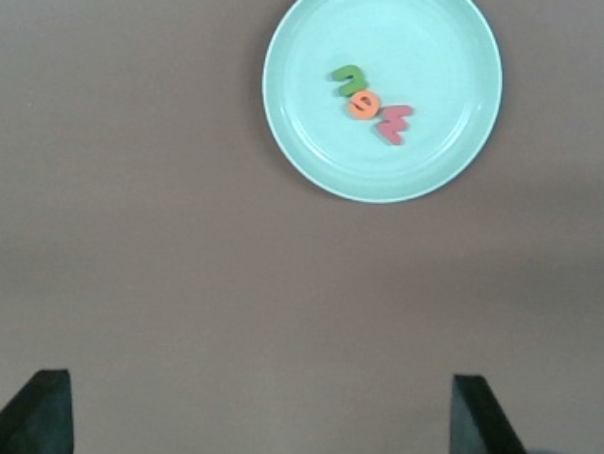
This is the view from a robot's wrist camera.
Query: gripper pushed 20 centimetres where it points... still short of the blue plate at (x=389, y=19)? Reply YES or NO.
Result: YES
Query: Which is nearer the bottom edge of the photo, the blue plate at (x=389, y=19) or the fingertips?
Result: the fingertips
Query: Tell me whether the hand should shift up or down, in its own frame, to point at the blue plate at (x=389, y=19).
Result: up
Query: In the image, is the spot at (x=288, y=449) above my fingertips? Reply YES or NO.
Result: NO
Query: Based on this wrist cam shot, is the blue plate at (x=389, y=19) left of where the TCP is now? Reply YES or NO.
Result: NO
